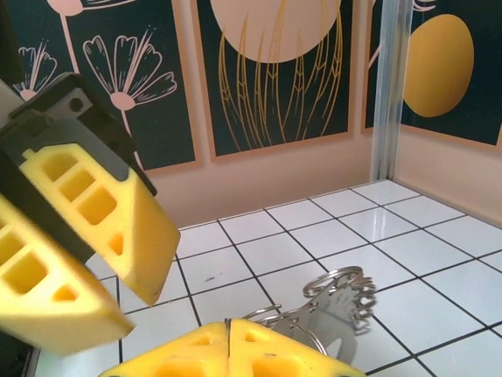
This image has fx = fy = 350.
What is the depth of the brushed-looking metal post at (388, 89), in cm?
71.3
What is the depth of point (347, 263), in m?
0.517
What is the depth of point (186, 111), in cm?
65.6
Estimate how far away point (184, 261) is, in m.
0.573
